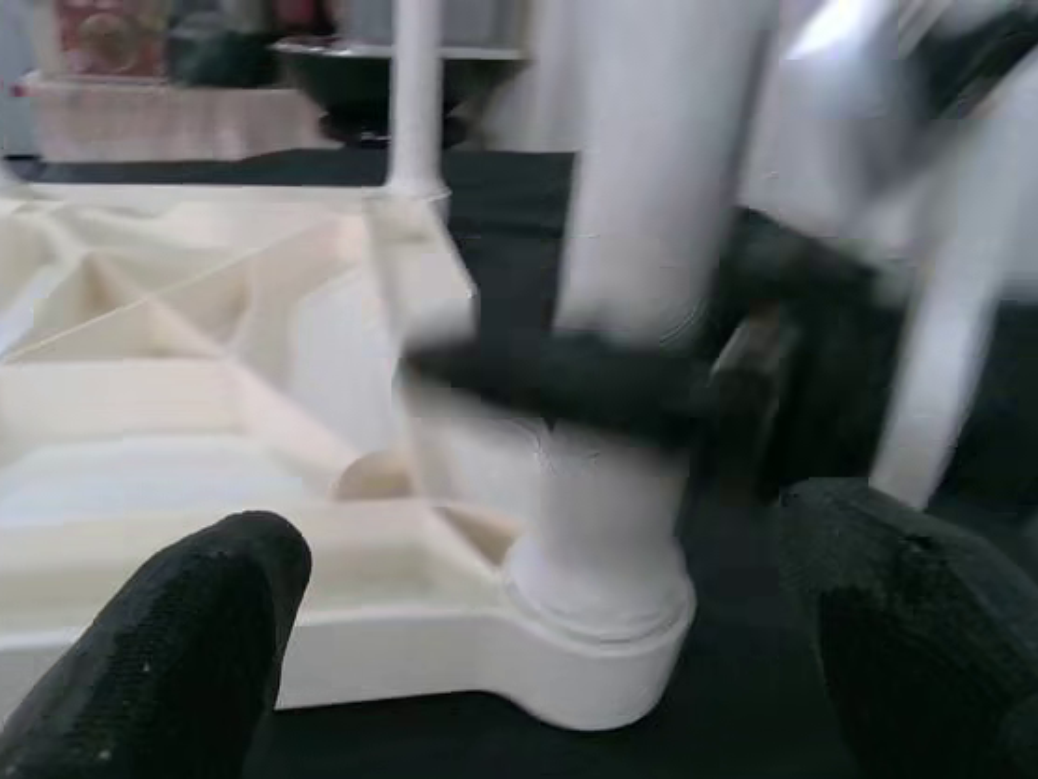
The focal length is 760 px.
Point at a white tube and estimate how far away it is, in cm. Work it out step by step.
Location: (416, 84)
Endpoints: (392, 105), (442, 105)
Size in the image = 442 - 392 = 50 px
Physical size ≈ 4.0 cm
Depth = focal length * physical size / size in the image = 760 * 4.0 / 50 = 60.8 cm
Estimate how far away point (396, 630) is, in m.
0.197
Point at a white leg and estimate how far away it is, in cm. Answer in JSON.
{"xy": [599, 563], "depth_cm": 19.8}
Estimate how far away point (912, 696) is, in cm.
7.3
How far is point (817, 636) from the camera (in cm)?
9.2
